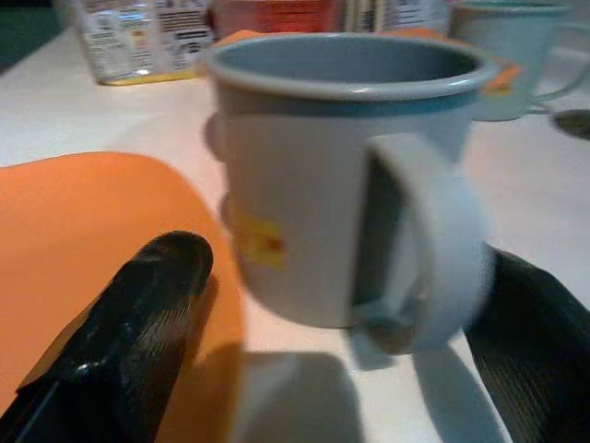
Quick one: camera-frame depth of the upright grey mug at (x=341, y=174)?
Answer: 9.0 cm
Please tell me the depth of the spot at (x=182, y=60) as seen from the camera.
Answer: 38.8 cm
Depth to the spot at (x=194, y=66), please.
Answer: 39.6 cm
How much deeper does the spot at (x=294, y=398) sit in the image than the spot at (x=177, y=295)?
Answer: 3.0 cm
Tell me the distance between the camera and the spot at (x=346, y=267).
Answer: 10.7 cm
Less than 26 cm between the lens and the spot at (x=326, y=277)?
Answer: yes
